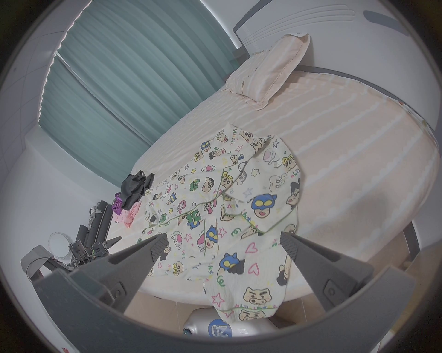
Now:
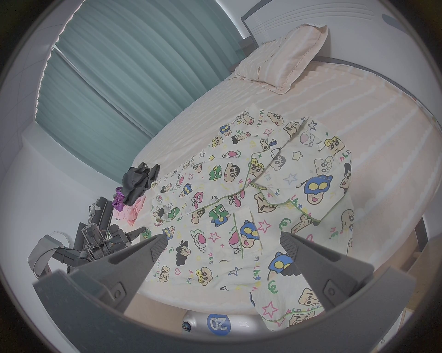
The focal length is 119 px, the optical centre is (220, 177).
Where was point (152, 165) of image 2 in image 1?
[148, 173]
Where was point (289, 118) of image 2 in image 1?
[259, 135]
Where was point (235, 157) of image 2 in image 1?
[211, 171]
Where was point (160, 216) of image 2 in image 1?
[153, 221]
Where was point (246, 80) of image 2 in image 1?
[233, 93]
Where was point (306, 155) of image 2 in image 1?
[263, 173]
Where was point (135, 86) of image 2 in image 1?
[134, 96]
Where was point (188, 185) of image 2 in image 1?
[174, 194]
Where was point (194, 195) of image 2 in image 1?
[179, 203]
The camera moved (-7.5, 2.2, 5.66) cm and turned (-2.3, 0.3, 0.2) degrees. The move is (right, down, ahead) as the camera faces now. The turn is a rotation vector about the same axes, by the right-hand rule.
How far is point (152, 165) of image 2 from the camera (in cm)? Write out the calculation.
Same point in image 1: (148, 173)
Lens distortion: too large to triangulate
Estimated depth ≈ 73.4 cm
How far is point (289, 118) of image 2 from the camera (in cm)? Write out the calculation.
Same point in image 1: (259, 135)
Lens distortion: too large to triangulate
Estimated depth ≈ 28.7 cm
